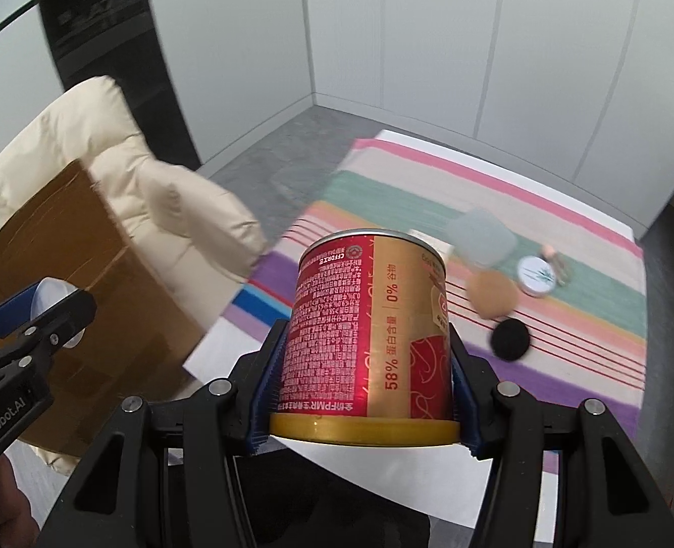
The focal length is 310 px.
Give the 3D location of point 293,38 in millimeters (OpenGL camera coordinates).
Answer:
(-230, 1102, -1156)

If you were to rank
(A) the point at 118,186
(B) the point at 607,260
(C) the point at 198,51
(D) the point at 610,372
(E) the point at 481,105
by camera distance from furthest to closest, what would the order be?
(E) the point at 481,105 → (C) the point at 198,51 → (A) the point at 118,186 → (B) the point at 607,260 → (D) the point at 610,372

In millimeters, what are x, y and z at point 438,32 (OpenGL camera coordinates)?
(372, 907, -866)

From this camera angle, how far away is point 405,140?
54.2 cm

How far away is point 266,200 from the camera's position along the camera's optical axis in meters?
1.15

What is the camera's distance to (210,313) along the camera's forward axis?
0.43 meters

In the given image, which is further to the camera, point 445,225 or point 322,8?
point 322,8

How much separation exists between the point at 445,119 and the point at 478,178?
882mm

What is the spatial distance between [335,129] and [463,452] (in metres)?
1.43

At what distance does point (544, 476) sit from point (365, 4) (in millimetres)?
1509

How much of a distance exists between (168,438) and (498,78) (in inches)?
50.42

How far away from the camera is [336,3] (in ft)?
3.23

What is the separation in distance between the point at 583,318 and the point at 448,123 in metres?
1.12

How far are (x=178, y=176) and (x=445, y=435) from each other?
1.593ft

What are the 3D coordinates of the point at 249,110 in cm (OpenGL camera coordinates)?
(-41.1, 72.8, -123.1)

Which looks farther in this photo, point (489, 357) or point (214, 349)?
point (214, 349)

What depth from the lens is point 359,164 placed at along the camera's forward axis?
507 millimetres

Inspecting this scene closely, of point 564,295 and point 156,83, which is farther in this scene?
point 156,83

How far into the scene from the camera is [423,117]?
1224 mm

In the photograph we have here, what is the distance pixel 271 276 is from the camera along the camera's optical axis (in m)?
0.39

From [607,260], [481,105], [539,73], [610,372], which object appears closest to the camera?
[610,372]

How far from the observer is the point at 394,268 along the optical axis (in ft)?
0.28

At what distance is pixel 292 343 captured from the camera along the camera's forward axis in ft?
0.29
